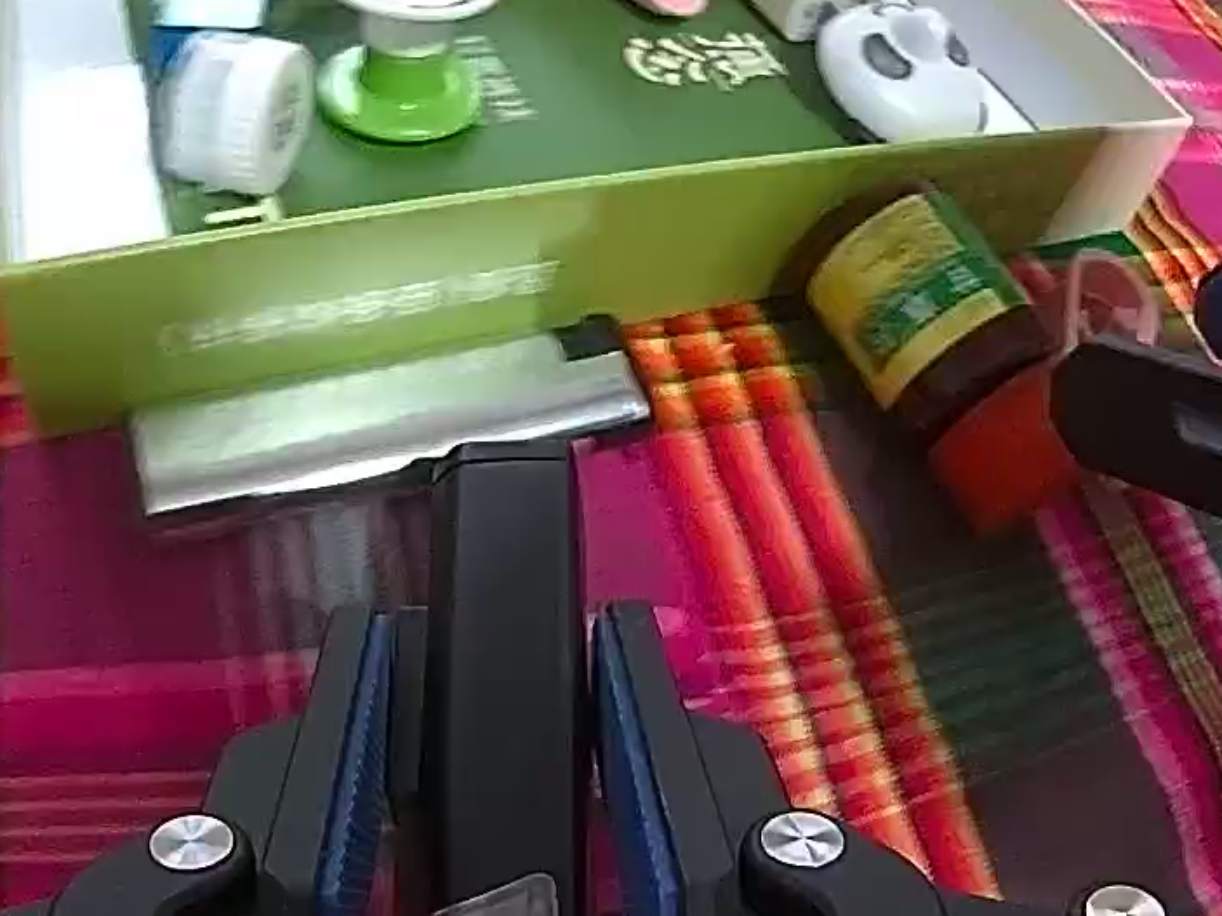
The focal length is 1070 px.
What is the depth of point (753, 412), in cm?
17.4
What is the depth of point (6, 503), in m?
0.14
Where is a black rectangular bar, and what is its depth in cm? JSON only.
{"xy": [508, 675], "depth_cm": 10.8}
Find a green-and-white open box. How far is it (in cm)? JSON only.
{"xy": [308, 289], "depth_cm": 14.5}
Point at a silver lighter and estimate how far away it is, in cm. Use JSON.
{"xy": [379, 423], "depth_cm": 15.1}
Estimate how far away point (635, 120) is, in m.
0.22
